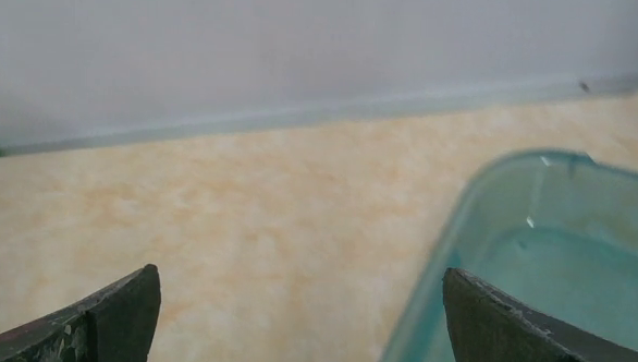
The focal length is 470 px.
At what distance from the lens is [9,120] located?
0.716 meters

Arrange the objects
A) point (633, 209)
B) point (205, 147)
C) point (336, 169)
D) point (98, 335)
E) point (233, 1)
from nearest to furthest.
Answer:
point (98, 335) → point (633, 209) → point (233, 1) → point (336, 169) → point (205, 147)

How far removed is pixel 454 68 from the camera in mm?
574

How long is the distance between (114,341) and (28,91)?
0.673 m

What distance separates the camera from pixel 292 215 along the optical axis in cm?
55.9

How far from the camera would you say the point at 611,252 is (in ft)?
1.493

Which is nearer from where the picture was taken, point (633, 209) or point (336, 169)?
point (633, 209)

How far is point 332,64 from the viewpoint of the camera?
1.913 feet

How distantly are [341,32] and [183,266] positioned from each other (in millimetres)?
328

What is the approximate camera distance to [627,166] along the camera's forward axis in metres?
0.500

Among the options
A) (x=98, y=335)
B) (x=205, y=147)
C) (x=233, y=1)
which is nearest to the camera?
(x=98, y=335)

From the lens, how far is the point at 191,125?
677mm

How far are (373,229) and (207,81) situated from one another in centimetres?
29.0

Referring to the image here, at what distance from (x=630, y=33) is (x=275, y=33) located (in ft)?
1.271

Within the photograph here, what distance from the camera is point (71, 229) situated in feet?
2.053

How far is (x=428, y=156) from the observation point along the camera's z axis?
0.558 metres

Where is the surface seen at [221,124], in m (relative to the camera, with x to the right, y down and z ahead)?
(-0.137, -0.077, 0.663)

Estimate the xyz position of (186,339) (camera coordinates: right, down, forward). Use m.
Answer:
(-0.146, 0.175, 0.506)

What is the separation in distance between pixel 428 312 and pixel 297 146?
11.32 inches

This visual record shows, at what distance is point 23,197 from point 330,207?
0.463 metres

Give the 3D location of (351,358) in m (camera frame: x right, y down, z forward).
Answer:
(0.032, 0.176, 0.458)

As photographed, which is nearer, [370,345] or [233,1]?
[370,345]

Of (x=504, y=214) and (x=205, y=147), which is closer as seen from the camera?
(x=504, y=214)
